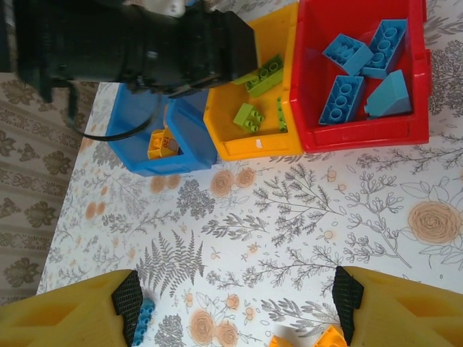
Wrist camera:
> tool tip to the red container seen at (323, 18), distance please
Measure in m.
The gap from the gripper tips to the red container seen at (323, 18) is around 0.354 metres.
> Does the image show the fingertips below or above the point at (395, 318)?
The fingertips appear above the point at (395, 318) in the image.
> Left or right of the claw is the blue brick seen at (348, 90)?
To bring the tool in line with the blue brick seen at (348, 90), nudge it right.
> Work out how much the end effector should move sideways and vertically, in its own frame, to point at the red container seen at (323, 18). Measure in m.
The in-plane displacement from the gripper axis to the red container seen at (323, 18) amounts to 0.112 metres to the right and 0.099 metres up.
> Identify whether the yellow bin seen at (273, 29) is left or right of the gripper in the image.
To bring the tool in line with the yellow bin seen at (273, 29), nudge it right.
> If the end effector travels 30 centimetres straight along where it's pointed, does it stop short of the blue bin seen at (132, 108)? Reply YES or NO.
YES.
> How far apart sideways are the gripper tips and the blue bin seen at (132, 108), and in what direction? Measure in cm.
The side offset from the fingertips to the blue bin seen at (132, 108) works out to 16.8 centimetres to the left.
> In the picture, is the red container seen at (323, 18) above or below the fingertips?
In the picture, the red container seen at (323, 18) is above the fingertips.
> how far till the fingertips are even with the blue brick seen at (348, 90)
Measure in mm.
To be level with the blue brick seen at (348, 90), the gripper must still advance 268 millimetres.
